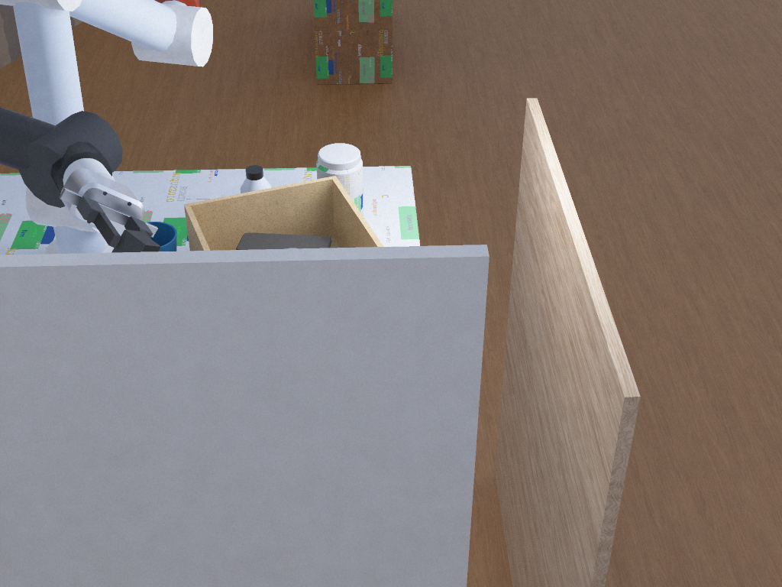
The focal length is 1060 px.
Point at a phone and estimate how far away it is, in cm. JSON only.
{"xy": [282, 241], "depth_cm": 173.2}
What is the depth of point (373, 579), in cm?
126.5
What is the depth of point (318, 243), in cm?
172.8
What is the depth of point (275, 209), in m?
1.78
